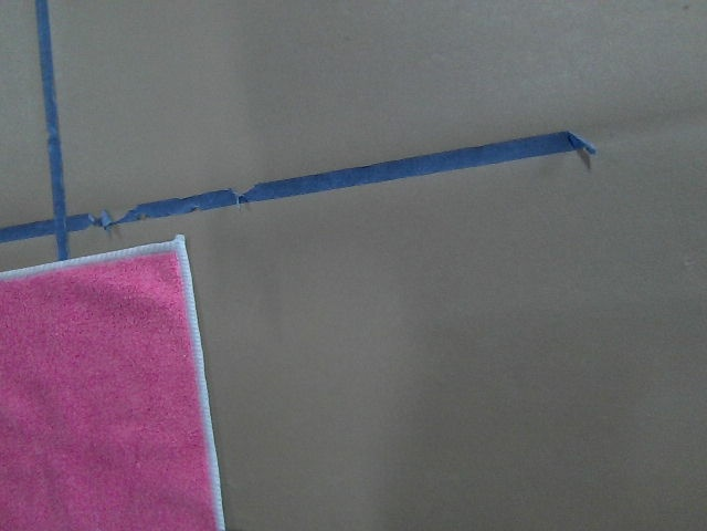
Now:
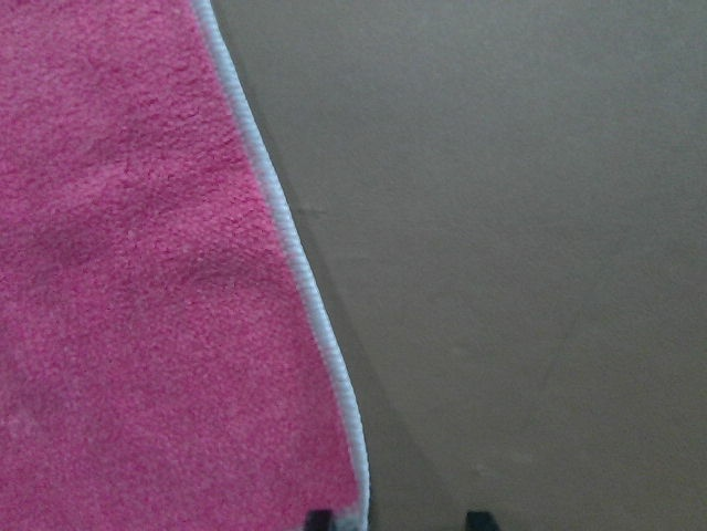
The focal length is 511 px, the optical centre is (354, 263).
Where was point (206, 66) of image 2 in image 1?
[193, 391]
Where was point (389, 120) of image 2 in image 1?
[280, 455]
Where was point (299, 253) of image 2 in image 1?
[220, 508]
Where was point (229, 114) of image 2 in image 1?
[200, 421]
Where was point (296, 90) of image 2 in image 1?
[237, 420]
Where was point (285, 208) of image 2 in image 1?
[218, 482]
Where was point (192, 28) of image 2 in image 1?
[191, 367]
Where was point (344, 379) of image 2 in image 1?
out of view
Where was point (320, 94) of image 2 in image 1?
[249, 427]
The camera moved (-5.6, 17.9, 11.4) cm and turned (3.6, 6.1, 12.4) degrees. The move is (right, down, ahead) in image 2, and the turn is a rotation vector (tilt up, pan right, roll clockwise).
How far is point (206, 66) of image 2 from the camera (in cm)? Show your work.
Match in image 1: (193, 391)
Lens distortion: small
With the camera's turn undone = (193, 391) rotated by (-3.6, -6.1, -12.4) degrees = (165, 471)
Shift in y = 471 − 66 = 405 px
Pixels from centre = 471 − 263 = 208 px
Depth = (focal length × move down − pixels from centre × move ahead) ÷ shift = (511 × 17.9 − 208 × 11.4) ÷ 405 = (9146.9 − 2371.2) ÷ 405 = 6775.7 ÷ 405 = 16.7 cm
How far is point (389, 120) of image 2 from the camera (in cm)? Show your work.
Match in image 1: (280, 455)
Lens distortion: small
With the camera's turn undone = (280, 455) rotated by (-3.6, -6.1, -12.4) degrees = (270, 514)
Shift in y = 514 − 120 = 394 px
Pixels from centre = 514 − 263 = 251 px
Depth = (focal length × move down − pixels from centre × move ahead) ÷ shift = (511 × 17.9 − 251 × 11.4) ÷ 394 = (9146.9 − 2861.4) ÷ 394 = 6285.5 ÷ 394 = 16.0 cm
